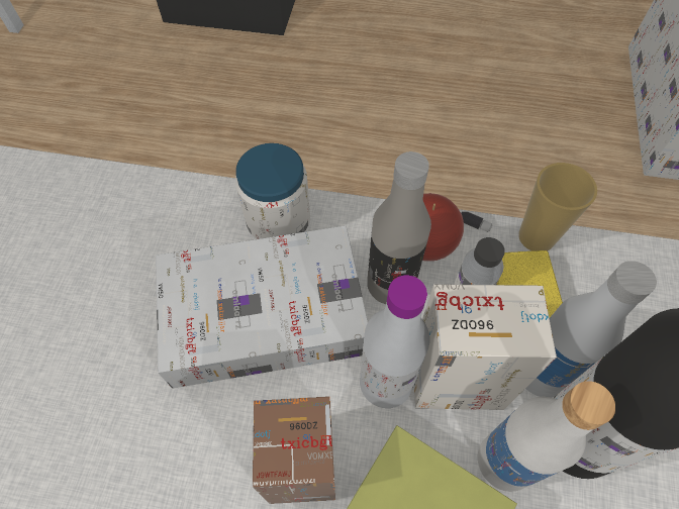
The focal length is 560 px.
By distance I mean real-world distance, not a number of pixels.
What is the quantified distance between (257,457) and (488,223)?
421 mm

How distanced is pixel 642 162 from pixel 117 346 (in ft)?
4.962

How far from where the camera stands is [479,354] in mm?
466

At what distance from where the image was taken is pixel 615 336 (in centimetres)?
49.0

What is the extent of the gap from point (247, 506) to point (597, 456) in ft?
1.119

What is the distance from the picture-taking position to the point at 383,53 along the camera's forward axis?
183.3cm

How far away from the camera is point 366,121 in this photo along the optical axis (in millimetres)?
1683

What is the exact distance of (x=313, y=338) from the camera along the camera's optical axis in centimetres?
59.4

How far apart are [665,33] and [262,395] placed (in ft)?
5.187

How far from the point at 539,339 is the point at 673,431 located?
113mm

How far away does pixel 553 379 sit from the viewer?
1.878ft

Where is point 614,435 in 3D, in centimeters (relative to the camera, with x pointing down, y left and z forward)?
(14.8, -22.5, 46.0)

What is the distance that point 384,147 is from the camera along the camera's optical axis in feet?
5.352

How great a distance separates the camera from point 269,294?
62.1cm

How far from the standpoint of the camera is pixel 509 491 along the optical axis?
572mm

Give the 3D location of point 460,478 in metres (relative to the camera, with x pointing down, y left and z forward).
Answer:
(0.208, -0.112, 0.520)

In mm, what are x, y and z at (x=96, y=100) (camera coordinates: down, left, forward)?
(-485, 764, 1730)

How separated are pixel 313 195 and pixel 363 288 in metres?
0.156
